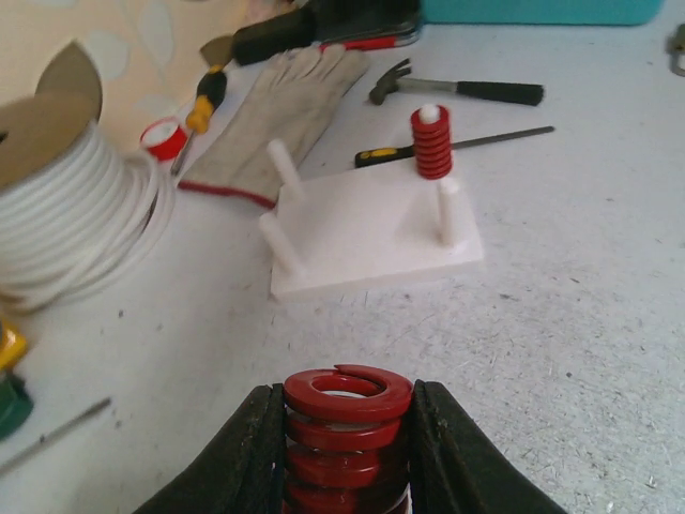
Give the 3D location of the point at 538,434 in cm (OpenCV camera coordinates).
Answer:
(10.7, 9.7, 23.3)

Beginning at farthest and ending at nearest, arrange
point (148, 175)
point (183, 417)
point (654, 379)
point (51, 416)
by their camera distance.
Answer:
point (148, 175)
point (51, 416)
point (183, 417)
point (654, 379)

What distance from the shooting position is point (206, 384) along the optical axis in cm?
30.2

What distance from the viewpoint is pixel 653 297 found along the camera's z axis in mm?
261

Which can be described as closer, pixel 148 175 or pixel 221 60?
pixel 148 175

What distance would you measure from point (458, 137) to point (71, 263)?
1.199 feet

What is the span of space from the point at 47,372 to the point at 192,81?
1.399 ft

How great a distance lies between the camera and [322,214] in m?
0.356

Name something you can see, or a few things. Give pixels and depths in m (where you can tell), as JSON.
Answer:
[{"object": "white cord spool", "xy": [64, 214]}, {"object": "smaller red spring", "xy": [432, 144], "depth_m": 0.319}, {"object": "large red spring", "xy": [347, 412], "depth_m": 0.082}, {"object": "white peg board", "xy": [375, 229], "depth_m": 0.332}]

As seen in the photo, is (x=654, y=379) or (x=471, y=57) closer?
(x=654, y=379)

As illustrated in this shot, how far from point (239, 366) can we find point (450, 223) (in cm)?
18.2

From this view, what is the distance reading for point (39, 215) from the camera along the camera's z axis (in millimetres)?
331

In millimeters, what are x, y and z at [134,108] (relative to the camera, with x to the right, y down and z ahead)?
(-276, -197, 531)

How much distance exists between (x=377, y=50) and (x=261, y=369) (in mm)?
416

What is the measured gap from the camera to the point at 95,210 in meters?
0.363

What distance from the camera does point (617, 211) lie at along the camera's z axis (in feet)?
0.991

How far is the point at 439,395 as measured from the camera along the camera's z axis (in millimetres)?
81

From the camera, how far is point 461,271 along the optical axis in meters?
0.306
